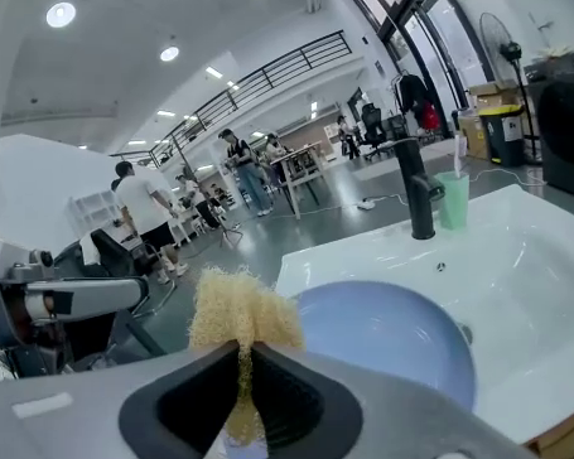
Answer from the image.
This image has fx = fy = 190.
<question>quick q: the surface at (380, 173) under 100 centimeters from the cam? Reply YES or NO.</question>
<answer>NO</answer>
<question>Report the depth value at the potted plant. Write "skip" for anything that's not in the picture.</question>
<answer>skip</answer>
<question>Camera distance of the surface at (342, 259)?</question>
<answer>37.8 centimeters</answer>
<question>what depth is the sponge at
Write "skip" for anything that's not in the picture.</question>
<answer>10.0 centimeters</answer>
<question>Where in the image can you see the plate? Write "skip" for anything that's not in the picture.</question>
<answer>(391, 338)</answer>
